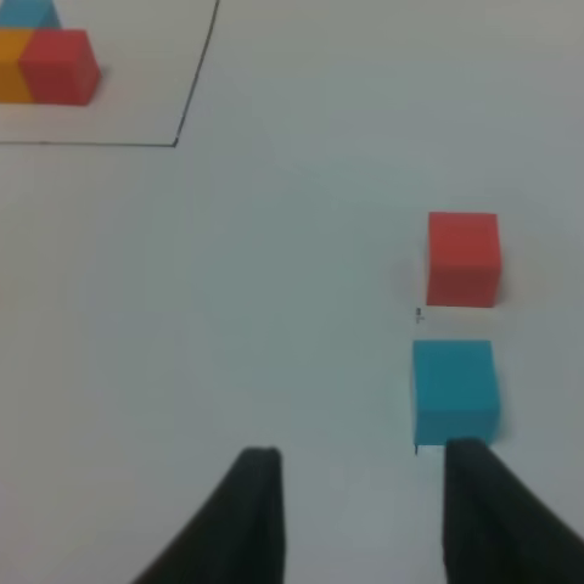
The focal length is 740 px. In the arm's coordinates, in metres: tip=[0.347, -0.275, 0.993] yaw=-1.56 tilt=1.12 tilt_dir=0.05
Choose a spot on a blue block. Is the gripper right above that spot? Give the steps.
Blue block: pixel (455, 380)
Where the gripper would land: below the image
Gap right in the image ≈ 0.053 m
Gap up in the image ≈ 0.152 m
Image right, in the arm's axes = (cos(yaw), sin(yaw)) = (cos(-1.56), sin(-1.56)) = (0.011, -1.000)
Image up, in the arm's axes = (-sin(yaw), cos(yaw)) = (1.000, 0.011)
Move = gap right * image right + gap up * image up = 0.053 * (0.011, -1.000) + 0.152 * (1.000, 0.011) = (0.153, -0.051) m
New position = tip + move = (0.347, -0.275) + (0.153, -0.051) = (0.500, -0.326) m
Distance to move = sqrt(0.153^2 + (-0.051)^2) = 0.161 m
Lined up (within 0.02 m)? 0.161 >= 0.02, so no
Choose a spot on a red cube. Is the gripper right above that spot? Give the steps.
Red cube: pixel (466, 262)
Where the gripper would land: below the image
Gap right in the image ≈ 0.068 m
Gap up in the image ≈ 0.228 m
Image right, in the arm's axes = (cos(yaw), sin(yaw)) = (cos(-1.56), sin(-1.56)) = (0.011, -1.000)
Image up, in the arm's axes = (-sin(yaw), cos(yaw)) = (1.000, 0.011)
Move = gap right * image right + gap up * image up = 0.068 * (0.011, -1.000) + 0.228 * (1.000, 0.011) = (0.229, -0.065) m
New position = tip + move = (0.347, -0.275) + (0.229, -0.065) = (0.576, -0.340) m
Distance to move = sqrt(0.229^2 + (-0.065)^2) = 0.238 m
Lined up (within 0.02 m)? 0.238 >= 0.02, so no
